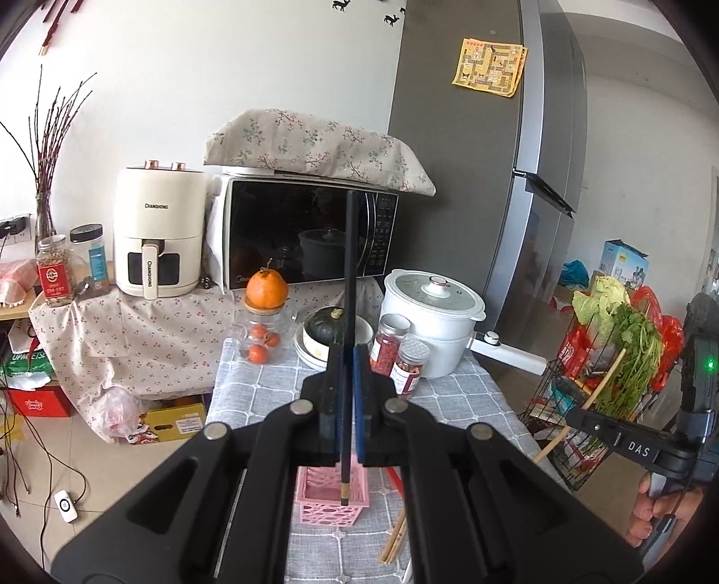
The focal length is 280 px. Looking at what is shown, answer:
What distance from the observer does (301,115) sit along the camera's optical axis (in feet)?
1.59

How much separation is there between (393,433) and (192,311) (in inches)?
24.57

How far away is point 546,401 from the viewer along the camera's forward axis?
534 millimetres

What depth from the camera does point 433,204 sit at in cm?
82.9

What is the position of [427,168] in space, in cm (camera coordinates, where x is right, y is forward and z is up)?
(26.1, 82.6, 37.4)

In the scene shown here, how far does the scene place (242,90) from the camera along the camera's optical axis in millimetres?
644

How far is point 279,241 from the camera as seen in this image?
1.928ft

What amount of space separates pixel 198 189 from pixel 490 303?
31.29 inches

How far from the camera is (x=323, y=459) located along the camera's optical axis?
6.3cm

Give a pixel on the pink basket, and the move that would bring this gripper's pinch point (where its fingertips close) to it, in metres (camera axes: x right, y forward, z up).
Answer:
[333,494], offset (-0.019, 0.163, -0.253)

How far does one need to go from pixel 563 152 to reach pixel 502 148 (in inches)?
12.34

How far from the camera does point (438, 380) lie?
0.57m

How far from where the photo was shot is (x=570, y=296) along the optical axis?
195.5 centimetres

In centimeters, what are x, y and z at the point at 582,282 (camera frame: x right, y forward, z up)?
(218.9, 188.6, -0.1)

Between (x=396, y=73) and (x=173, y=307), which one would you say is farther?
(x=396, y=73)

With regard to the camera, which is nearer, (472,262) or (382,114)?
(472,262)

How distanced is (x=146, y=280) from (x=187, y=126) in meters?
0.48

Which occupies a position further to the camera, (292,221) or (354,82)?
(354,82)

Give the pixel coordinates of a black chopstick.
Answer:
[349,270]
